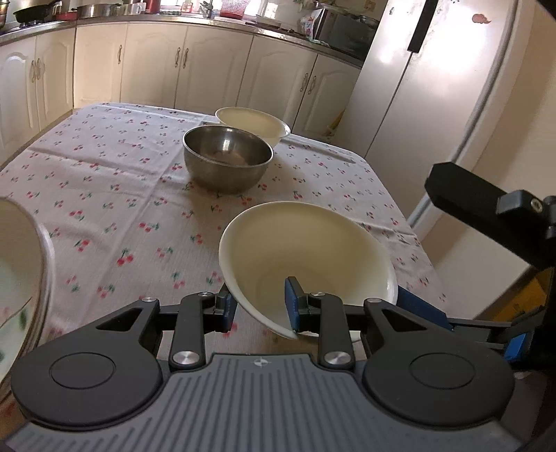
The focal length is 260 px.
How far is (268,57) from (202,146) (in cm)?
122.3

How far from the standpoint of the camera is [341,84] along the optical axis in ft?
4.214

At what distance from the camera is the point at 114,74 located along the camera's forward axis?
3.806ft

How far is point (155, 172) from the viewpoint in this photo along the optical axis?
0.257m

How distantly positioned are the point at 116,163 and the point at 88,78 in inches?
60.37

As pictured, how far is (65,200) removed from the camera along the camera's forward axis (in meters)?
0.191

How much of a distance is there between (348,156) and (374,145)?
431 mm

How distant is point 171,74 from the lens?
1.213 metres

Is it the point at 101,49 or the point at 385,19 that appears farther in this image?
the point at 101,49

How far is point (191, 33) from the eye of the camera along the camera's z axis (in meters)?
1.068

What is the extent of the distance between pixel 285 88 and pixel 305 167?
116.8cm

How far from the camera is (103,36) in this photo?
980 millimetres

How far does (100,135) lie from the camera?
0.288 m

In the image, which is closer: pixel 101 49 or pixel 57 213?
pixel 57 213

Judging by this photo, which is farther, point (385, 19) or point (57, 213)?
point (385, 19)

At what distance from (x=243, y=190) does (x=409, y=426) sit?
0.819 ft

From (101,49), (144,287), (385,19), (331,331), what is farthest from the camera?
(101,49)

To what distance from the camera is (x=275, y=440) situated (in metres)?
0.036

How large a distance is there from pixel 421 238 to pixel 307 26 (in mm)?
1504

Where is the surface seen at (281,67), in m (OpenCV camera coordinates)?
(0.091, -0.860, 1.228)

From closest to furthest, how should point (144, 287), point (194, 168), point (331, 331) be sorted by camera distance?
point (331, 331) → point (144, 287) → point (194, 168)

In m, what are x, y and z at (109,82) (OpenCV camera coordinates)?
(-0.936, -0.867, 1.186)

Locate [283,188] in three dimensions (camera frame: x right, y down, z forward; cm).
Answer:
(2.2, -4.4, 30.2)
